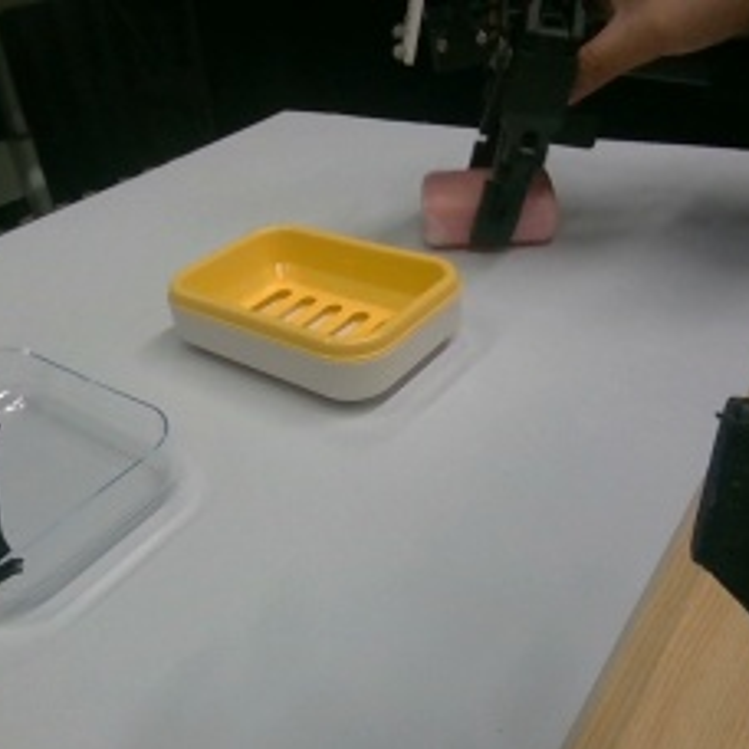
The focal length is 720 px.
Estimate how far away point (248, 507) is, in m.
0.278
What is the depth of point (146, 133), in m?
2.090
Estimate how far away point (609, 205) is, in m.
0.467
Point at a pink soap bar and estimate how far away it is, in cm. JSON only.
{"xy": [451, 192], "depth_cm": 42.5}
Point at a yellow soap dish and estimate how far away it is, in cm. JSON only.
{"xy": [323, 307], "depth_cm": 38.1}
